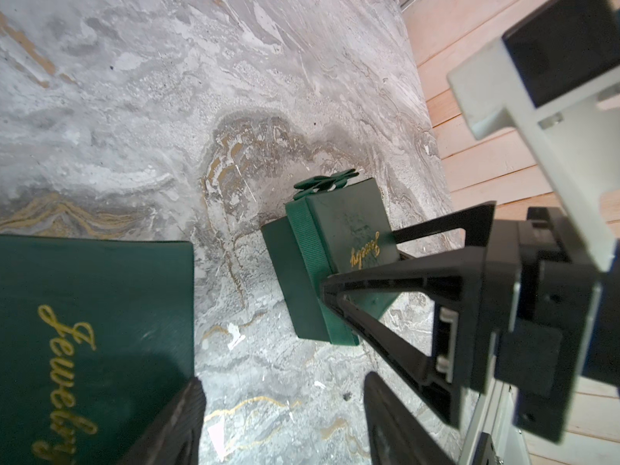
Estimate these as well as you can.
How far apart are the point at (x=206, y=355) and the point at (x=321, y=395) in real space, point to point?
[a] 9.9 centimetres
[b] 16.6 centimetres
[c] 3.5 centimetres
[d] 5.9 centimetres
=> a
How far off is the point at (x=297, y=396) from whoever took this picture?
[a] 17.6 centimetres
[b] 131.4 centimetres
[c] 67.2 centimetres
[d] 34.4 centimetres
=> a
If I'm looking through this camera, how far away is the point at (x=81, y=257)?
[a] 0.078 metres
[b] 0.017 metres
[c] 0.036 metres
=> a
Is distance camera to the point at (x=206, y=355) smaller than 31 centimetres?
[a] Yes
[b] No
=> a
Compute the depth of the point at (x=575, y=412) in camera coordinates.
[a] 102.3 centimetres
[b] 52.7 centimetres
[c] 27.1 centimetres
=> b
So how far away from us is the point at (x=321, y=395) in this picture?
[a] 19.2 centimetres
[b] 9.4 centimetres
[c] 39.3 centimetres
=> a
